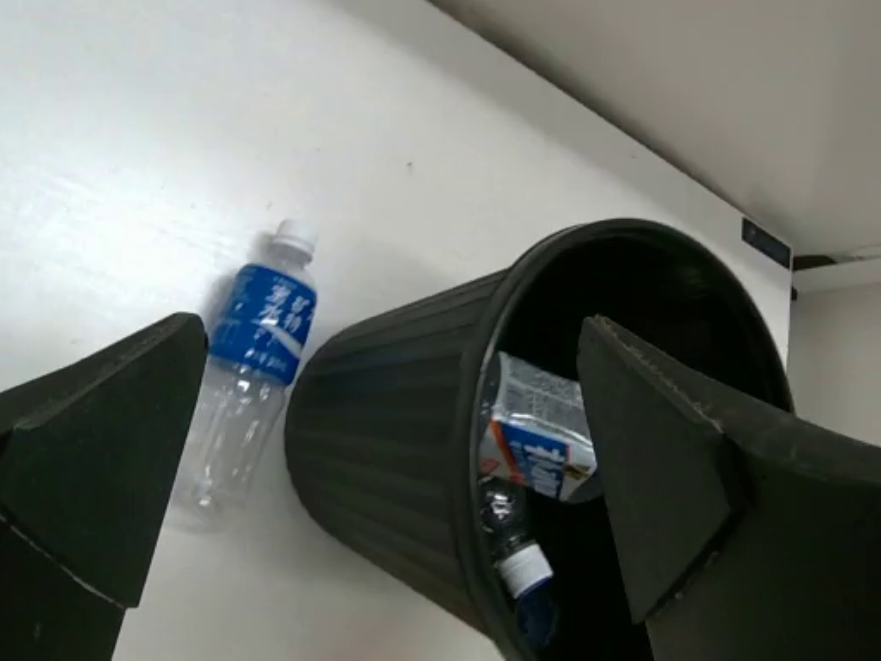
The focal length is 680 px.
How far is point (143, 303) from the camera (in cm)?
46.9
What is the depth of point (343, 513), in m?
0.42
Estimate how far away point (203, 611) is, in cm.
45.4
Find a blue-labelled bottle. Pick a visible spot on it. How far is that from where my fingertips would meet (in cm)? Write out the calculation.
Where the fingertips would meet: at (387, 330), depth ≈ 14.9 cm
Blue-labelled bottle: at (258, 334), depth ≈ 44.5 cm
Ahead = object depth − fingertip depth = 44.5 − 14.9 = 29.6 cm
Right of the fingertips ≈ -9.5 cm
Down from the fingertips ≈ 3.6 cm
Straight-line distance = √(ahead² + right² + down²) = √(29.6² + (-9.5)² + 3.6²) = 31.3 cm
